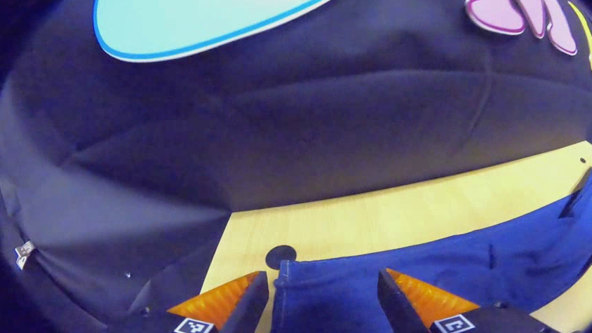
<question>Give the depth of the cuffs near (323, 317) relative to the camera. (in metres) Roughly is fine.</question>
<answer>0.19 m</answer>
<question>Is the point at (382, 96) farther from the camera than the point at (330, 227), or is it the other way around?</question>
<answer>the point at (330, 227)</answer>
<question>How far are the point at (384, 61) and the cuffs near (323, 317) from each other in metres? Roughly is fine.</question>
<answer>0.31 m</answer>
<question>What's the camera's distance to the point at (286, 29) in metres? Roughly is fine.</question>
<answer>0.16 m</answer>
